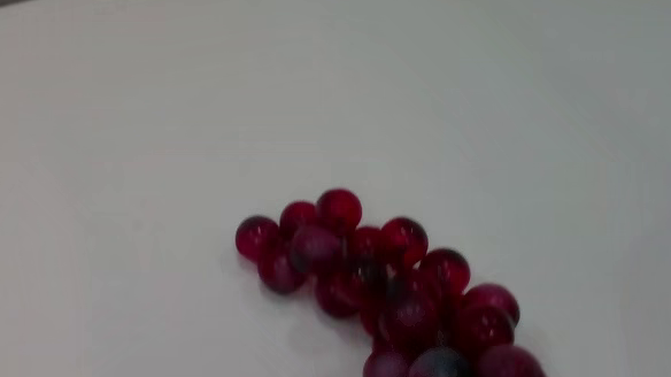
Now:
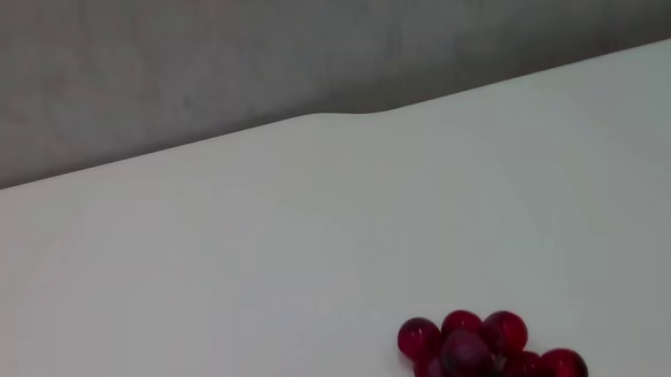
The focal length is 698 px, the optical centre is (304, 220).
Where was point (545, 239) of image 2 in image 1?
[396, 120]
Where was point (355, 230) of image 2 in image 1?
[198, 113]
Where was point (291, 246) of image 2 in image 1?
[125, 133]
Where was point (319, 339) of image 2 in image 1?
[159, 239]
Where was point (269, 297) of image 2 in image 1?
[100, 193]
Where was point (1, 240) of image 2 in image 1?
out of view
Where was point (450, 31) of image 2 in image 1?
out of view
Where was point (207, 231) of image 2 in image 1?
[24, 116]
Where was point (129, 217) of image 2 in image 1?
out of view
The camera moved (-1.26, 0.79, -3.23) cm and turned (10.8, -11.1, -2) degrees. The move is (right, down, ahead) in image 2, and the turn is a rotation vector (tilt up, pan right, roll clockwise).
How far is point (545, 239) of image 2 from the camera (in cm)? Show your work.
Same point in image 1: (396, 120)
Lens distortion: small
Without the rotation = (396, 120) rotated by (-10.8, 11.1, 2) degrees = (539, 257)
Shift in y = 257 − 239 = 18 px
Pixels from centre = 257 − 220 = 37 px
Depth = (focal length × move down − pixels from centre × move ahead) / shift = (698 × 0.79 − 37 × (-3.23)) / 18 = (551.42 − (-119.51)) / 18 = 670.93 / 18 = 37.3 cm
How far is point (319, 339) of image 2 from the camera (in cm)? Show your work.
Same point in image 1: (159, 239)
Lens distortion: small
Without the rotation = (159, 239) rotated by (-10.8, 11.1, 2) degrees = (292, 369)
Shift in y = 369 − 339 = 30 px
Pixels from centre = 369 − 220 = 149 px
Depth = (focal length × move down − pixels from centre × move ahead) / shift = (698 × 0.79 − 149 × (-3.23)) / 30 = (551.42 − (-481.27)) / 30 = 1032.69 / 30 = 34.4 cm
